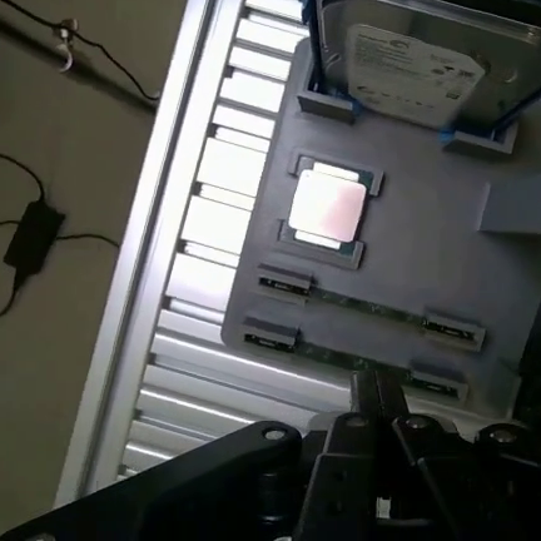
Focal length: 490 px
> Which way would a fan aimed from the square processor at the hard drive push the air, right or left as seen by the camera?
right
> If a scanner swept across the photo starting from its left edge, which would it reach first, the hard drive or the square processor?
the square processor
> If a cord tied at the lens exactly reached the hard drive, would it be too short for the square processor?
yes
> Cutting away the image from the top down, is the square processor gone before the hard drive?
no
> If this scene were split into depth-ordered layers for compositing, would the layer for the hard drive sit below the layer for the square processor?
no
